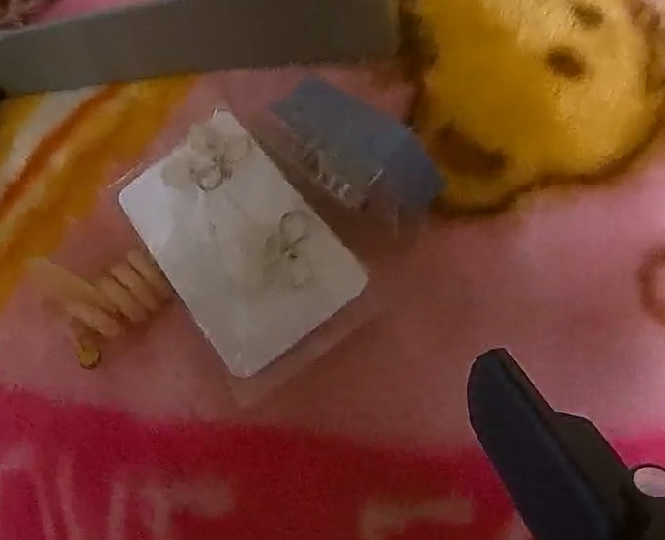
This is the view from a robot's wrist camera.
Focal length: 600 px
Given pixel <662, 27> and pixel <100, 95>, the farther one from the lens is pixel <100, 95>.
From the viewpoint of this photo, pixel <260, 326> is 143 millimeters away.
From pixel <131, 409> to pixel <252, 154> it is 78 millimeters.
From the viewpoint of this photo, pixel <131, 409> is 155 millimeters away.
